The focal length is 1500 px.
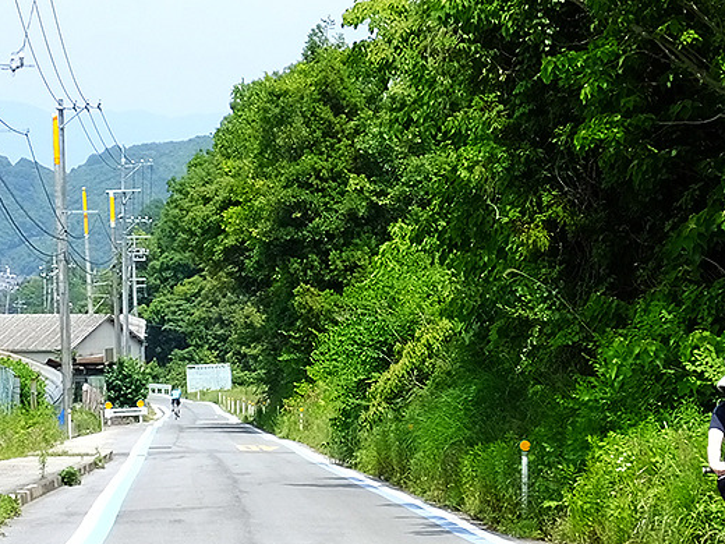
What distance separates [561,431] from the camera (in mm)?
17685

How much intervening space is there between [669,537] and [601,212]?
6.85m

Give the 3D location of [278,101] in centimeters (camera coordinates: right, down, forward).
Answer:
(-306, -620, 5456)

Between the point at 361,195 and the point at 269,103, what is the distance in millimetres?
4936

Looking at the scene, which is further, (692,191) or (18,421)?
(18,421)

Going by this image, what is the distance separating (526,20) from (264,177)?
39.4m

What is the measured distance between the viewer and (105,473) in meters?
33.4

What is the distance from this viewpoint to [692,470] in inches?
511

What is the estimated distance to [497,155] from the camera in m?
18.3

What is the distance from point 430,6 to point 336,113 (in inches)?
1496

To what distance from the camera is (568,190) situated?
1923 cm

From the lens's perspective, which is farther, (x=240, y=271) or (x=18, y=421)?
(x=240, y=271)

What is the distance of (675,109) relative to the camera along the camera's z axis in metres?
15.7

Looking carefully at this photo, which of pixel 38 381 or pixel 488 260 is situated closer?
pixel 488 260

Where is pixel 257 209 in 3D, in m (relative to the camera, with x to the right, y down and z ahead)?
(-3.80, -2.25, 54.46)

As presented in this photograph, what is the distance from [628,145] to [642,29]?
1.56 m

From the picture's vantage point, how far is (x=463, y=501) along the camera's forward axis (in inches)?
836

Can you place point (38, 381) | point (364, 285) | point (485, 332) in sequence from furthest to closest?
point (38, 381) → point (364, 285) → point (485, 332)

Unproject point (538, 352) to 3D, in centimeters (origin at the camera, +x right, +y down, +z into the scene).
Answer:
(235, 107, 2002)

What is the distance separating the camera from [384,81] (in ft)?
85.6

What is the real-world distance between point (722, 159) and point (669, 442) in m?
3.31

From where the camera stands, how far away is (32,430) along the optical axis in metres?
47.5

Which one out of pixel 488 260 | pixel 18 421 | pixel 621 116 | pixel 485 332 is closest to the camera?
pixel 621 116
